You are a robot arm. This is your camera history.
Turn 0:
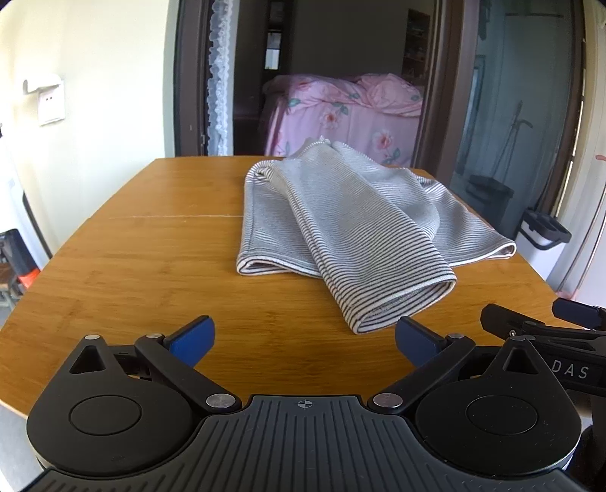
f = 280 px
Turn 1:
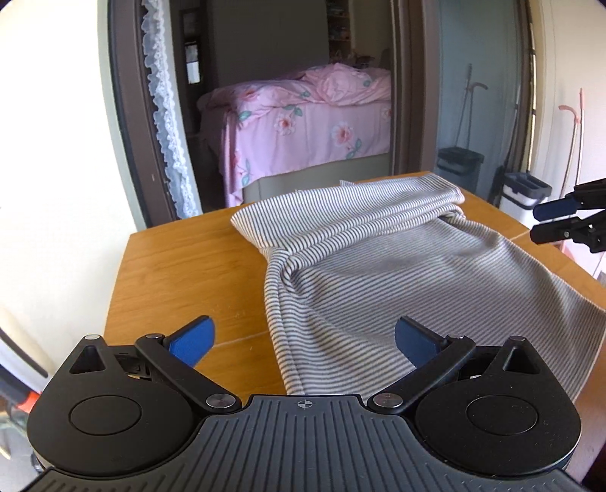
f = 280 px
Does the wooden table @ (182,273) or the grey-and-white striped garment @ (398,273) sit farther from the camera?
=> Comparing the grey-and-white striped garment @ (398,273) and the wooden table @ (182,273), the more distant object is the wooden table.
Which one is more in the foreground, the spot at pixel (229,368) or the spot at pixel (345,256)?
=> Between the spot at pixel (229,368) and the spot at pixel (345,256), the one more in the foreground is the spot at pixel (229,368).
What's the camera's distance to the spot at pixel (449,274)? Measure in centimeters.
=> The spot at pixel (449,274) is at a depth of 27.0 centimetres.
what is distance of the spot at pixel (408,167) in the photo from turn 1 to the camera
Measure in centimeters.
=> The spot at pixel (408,167) in the photo from turn 1 appears at a camera distance of 90.4 centimetres.
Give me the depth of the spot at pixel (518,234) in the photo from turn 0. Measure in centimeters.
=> The depth at the spot at pixel (518,234) in the photo from turn 0 is 94.8 centimetres.
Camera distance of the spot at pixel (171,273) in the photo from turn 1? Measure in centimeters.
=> Along the camera's viewing axis, the spot at pixel (171,273) in the photo from turn 1 is 32.2 centimetres out.
